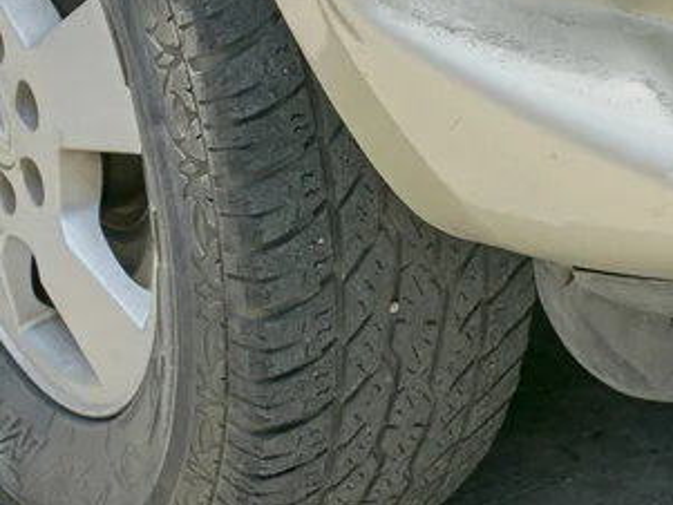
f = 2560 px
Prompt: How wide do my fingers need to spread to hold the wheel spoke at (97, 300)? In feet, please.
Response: around 0.2ft

